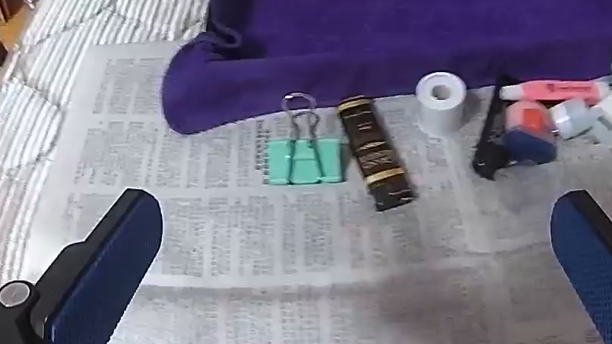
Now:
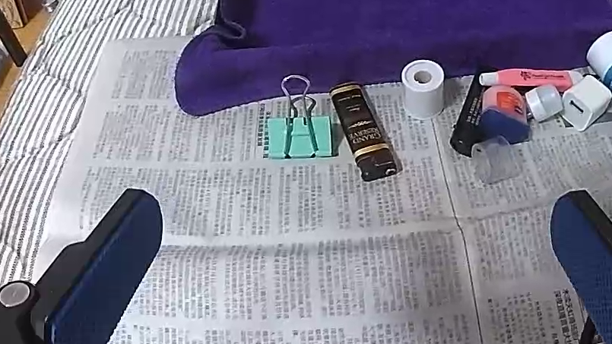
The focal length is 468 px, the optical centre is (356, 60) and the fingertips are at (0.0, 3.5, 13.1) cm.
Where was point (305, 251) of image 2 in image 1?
[315, 296]
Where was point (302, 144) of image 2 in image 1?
[307, 169]
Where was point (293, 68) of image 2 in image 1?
[295, 82]
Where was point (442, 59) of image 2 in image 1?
[462, 71]
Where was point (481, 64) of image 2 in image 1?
[502, 75]
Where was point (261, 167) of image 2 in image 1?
[261, 195]
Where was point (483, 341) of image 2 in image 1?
out of view
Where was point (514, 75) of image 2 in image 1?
[539, 88]
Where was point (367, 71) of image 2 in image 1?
[377, 82]
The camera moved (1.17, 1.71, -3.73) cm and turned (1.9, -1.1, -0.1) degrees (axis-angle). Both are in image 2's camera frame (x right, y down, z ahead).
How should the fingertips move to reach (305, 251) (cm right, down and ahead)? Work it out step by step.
Match in image 1: (315, 296)
Lens distortion: too large to triangulate
Depth by eye ~ 24.9 cm
Right of the camera ~ -2.9 cm
Down from the camera ~ 10.9 cm
From the fingertips = (right, down, depth) - fingertips = (-2.9, 10.9, 24.9) - (0.0, 3.5, 13.1) = (-2.9, 7.4, 11.8) cm
Would closing now pinch that exact spot? no
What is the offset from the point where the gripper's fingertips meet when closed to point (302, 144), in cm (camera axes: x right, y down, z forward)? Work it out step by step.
Match in image 1: (307, 169)
Lens distortion: small
Without the rotation = (307, 169) rotated by (-1.9, 1.1, 0.1) degrees = (315, 185)
Parallax in y = 185 - 144 = 41 px
Pixels from centre = 185 - 60 = 125 px
Depth = (focal length * move down - pixels from centre * move ahead) / parallax = (468 * 1.71 - 125 * (-3.73)) / 41 = (800.28 - (-466.25)) / 41 = 1266.53 / 41 = 30.9 cm
Right of the camera = (x - centre x) * depth / focal length = (302 - 356) * 30.9 / 468 = -3.6 cm
Down from the camera = (y - centre y) * depth / focal length = (144 - 60) * 30.9 / 468 = 5.5 cm
From the fingertips = (right, down, depth) - fingertips = (-3.6, 5.5, 30.9) - (0.0, 3.5, 13.1) = (-3.6, 2.0, 17.8) cm
Would closing now pinch that exact spot? no
